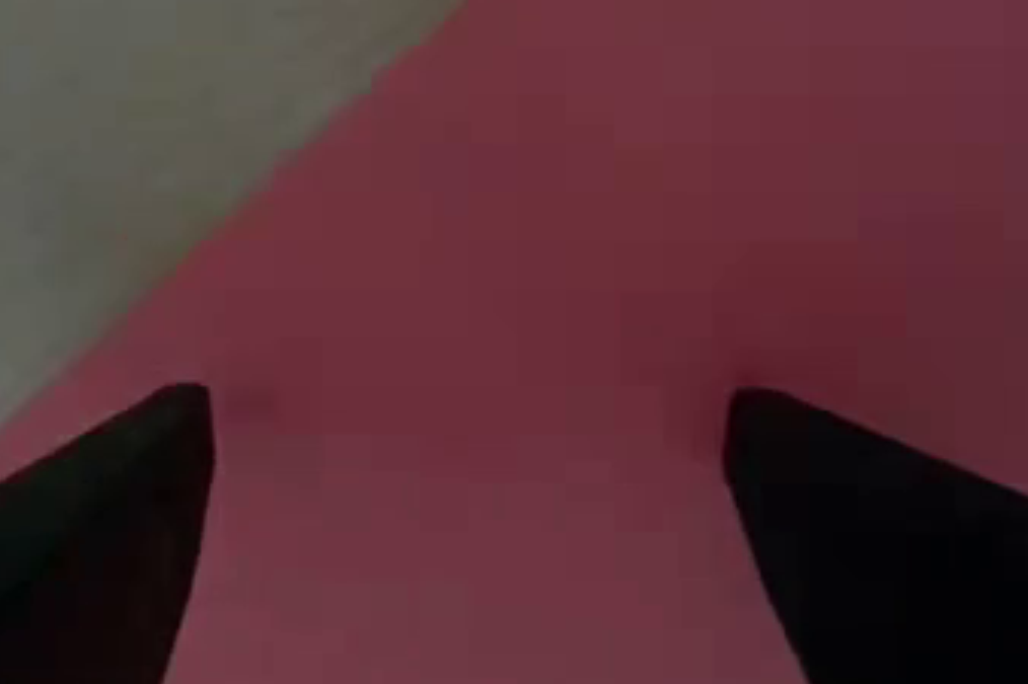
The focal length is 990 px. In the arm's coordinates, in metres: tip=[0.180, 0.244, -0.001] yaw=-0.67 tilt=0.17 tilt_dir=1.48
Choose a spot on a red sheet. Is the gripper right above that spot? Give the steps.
Red sheet: pixel (868, 135)
Going straight down, the gripper lands at: (470, 420)
Error right in the picture ~ 0.039 m
Error up in the picture ~ 0.032 m
Picture right, in the arm's axes = (cos(yaw), sin(yaw)) = (cos(-0.67), sin(-0.67)) = (0.784, -0.621)
Picture up, in the arm's axes = (-sin(yaw), cos(yaw)) = (0.621, 0.784)
Move = error right * picture right + error up * picture up = 0.039 * (0.784, -0.621) + 0.032 * (0.621, 0.784) = (0.050, 0.001) m
New position = tip + move = (0.180, 0.244) + (0.050, 0.001) = (0.230, 0.245) m
Distance to move = sqrt(0.050**2 + 0.001**2) = 0.050 m
Lined up (within 0.02 m)? 0.050 >= 0.02, so no
